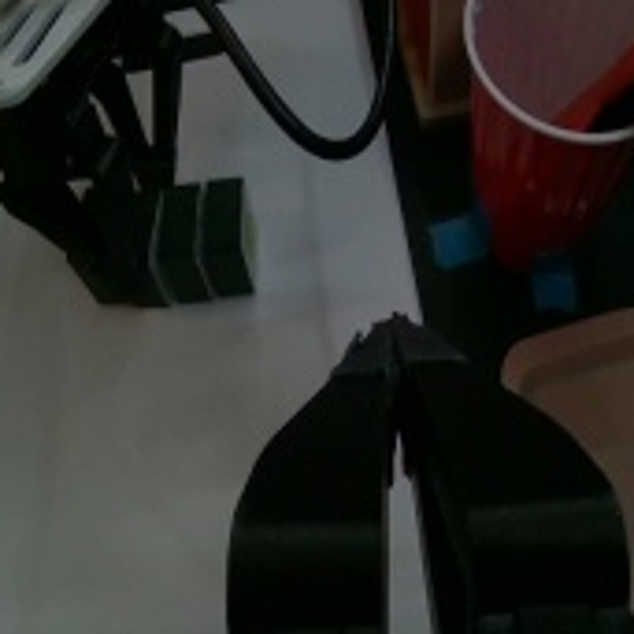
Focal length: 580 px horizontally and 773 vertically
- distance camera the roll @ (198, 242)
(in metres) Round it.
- 0.32 metres
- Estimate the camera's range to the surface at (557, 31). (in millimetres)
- 300 millimetres
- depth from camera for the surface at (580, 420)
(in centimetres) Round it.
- 30 centimetres
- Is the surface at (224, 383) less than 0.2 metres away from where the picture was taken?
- no
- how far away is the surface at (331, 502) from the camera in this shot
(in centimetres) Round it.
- 8 centimetres
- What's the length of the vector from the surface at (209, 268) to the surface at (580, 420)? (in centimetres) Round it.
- 21 centimetres
